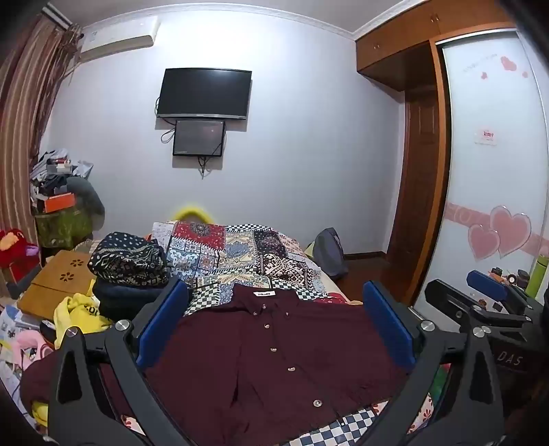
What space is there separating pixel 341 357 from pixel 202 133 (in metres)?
1.56

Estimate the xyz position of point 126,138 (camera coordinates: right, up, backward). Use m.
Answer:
(-1.195, 0.674, -1.296)

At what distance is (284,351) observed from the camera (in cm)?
37.1

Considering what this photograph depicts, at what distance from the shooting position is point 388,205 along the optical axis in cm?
212.9

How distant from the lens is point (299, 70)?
4.912ft

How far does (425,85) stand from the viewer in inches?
55.25

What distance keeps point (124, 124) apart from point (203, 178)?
86.3 centimetres

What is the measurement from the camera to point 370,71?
1533 millimetres

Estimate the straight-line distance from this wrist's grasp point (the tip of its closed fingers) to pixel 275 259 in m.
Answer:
0.73

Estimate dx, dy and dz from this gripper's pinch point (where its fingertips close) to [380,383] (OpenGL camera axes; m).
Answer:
(0.183, -0.246, -0.119)

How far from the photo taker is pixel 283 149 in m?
1.67

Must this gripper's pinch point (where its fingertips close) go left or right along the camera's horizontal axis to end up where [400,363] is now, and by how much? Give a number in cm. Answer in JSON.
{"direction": "right", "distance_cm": 5.6}

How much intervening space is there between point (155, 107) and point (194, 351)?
1.70 meters

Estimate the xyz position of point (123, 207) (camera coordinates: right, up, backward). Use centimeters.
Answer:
(-126.4, 11.6, -143.4)

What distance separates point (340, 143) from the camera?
1.78 meters

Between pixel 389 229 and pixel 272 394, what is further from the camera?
pixel 389 229

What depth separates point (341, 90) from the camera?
164.1 cm

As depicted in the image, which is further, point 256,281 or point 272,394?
point 256,281

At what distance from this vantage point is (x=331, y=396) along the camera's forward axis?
225 mm

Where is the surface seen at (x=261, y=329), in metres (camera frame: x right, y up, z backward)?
(-0.032, -0.251, -0.445)

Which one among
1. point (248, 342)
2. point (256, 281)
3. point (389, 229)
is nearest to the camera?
point (248, 342)

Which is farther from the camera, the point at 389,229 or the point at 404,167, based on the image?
the point at 389,229

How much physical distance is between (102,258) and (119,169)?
1427mm

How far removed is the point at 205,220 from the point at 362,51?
87.29 inches

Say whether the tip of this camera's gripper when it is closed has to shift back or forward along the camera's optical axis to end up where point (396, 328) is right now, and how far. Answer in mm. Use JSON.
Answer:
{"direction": "back", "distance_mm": 56}

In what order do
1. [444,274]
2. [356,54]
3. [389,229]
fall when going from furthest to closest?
[389,229] > [356,54] > [444,274]

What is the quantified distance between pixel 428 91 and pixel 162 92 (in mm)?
2443
